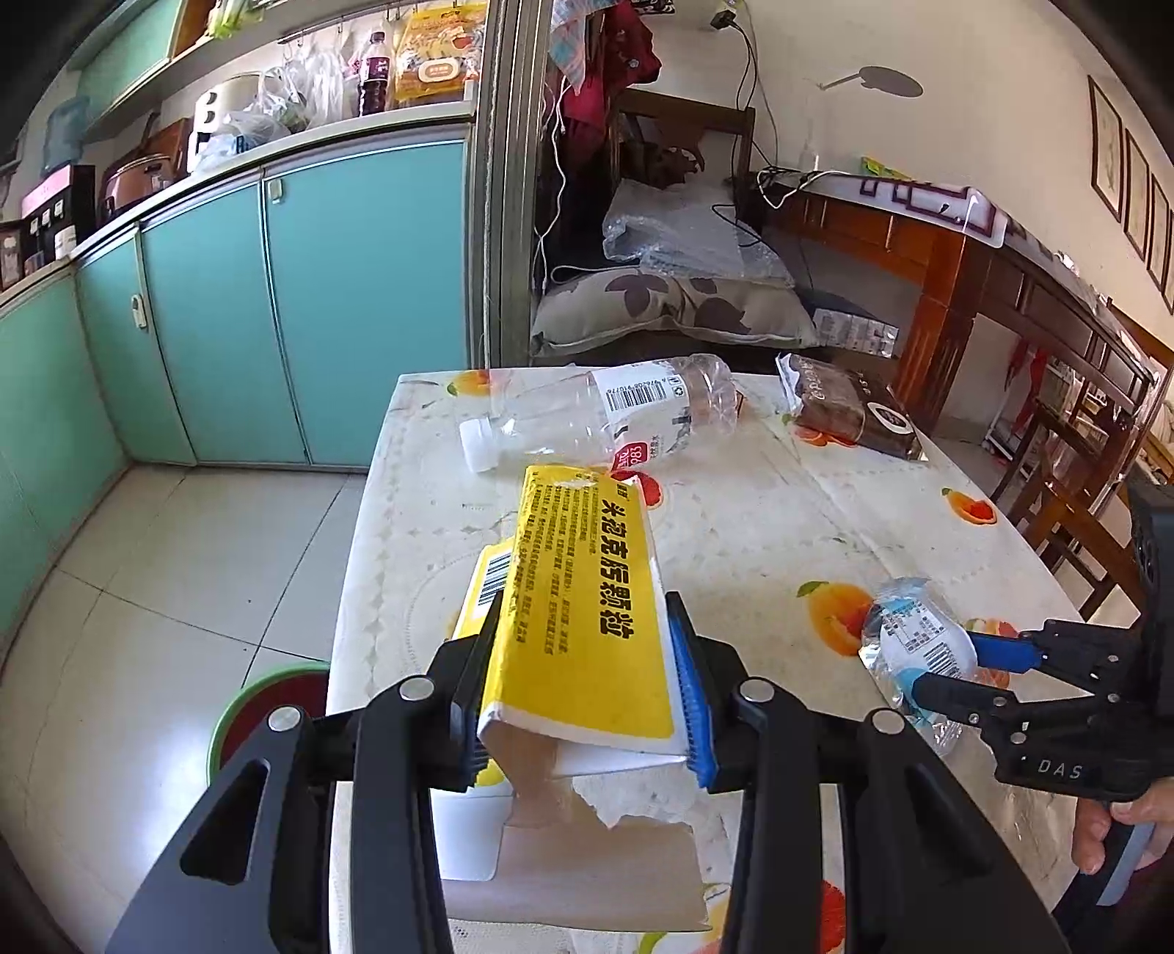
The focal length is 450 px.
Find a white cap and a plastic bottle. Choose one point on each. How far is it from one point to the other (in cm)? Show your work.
White cap: pixel (483, 455), depth: about 25.4 cm
Plastic bottle: pixel (625, 415), depth: about 25.0 cm
Gap in the image plane: about 8.4 cm
Depth gap = 25.4 - 25.0 = 0.4 cm
Straight-line distance = sqrt(gap in the image plane^2 + depth gap^2) = sqrt(8.4^2 + 0.4^2) = 8.4 cm
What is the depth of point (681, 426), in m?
0.262
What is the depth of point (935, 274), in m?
0.368
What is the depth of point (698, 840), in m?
0.121
